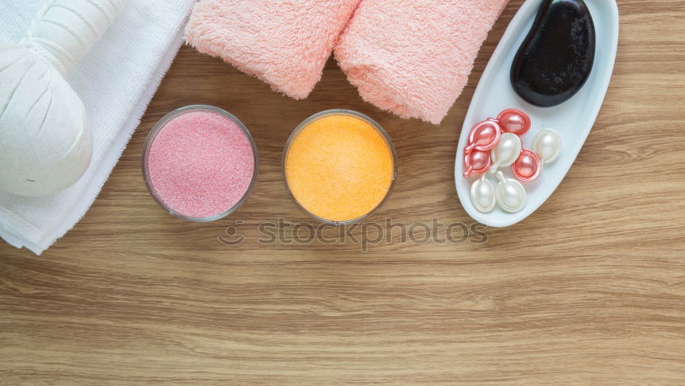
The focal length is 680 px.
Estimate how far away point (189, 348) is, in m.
0.410
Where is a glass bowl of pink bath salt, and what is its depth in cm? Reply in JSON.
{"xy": [199, 163], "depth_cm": 37.1}
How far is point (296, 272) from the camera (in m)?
0.408
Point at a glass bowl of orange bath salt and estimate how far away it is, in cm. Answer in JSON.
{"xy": [339, 165], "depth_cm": 37.6}
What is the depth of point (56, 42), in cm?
33.4
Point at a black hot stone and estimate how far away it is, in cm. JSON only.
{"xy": [555, 52], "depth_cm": 37.5}
